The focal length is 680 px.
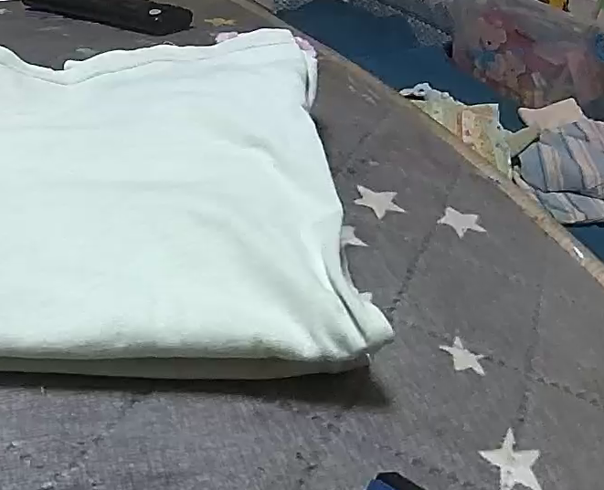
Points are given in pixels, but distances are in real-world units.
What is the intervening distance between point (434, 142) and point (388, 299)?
0.156m

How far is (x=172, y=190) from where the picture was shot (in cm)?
22.0

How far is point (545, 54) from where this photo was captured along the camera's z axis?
4.313 ft

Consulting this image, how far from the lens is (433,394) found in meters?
0.199

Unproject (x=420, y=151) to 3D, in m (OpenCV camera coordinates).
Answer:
(0.063, -0.049, 0.350)

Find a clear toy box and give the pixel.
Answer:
(546,57)

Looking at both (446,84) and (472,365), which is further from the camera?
(446,84)

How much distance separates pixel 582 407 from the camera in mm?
204

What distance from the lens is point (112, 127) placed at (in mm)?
261

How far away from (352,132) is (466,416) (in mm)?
200

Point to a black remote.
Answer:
(108, 9)

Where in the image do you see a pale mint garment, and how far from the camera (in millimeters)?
[90,222], 209 millimeters

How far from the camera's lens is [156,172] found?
9.12 inches

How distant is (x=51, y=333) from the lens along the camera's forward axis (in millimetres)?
170

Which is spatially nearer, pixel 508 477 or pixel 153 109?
pixel 508 477

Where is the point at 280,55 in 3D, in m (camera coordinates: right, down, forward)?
(-0.008, -0.091, 0.316)

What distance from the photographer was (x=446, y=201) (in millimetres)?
307

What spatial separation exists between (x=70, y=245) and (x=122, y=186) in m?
0.034

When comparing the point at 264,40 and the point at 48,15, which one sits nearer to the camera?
the point at 264,40

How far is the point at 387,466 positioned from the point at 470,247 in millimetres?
127

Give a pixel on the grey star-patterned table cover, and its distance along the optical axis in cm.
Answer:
[199,459], 16.5 cm
